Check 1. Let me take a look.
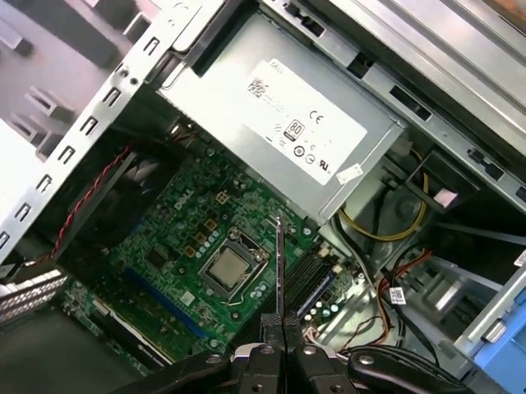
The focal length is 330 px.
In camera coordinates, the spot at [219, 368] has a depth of 0.10 meters.
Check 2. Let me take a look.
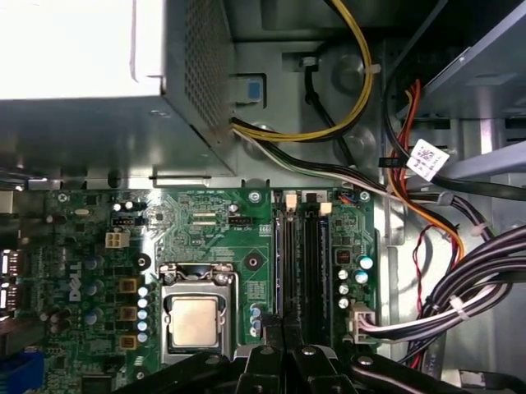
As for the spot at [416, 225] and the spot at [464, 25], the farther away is the spot at [416, 225].
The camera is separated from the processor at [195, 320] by 0.21 meters.
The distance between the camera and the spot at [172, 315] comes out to 0.21 meters.
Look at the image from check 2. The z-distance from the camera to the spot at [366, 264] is 0.21 meters.
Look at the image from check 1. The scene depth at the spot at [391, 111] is 0.20 meters.
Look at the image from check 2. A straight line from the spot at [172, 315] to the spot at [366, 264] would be 0.13 meters long.
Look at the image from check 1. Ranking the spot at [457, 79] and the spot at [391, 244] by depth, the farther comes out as the spot at [391, 244].
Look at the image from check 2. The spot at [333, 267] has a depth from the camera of 0.21 meters.
